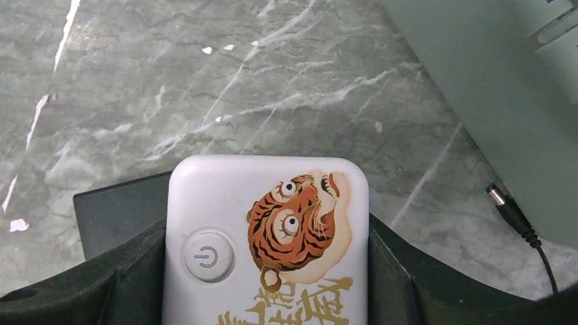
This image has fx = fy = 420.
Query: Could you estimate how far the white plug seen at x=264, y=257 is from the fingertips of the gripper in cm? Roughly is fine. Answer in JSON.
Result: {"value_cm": 4}
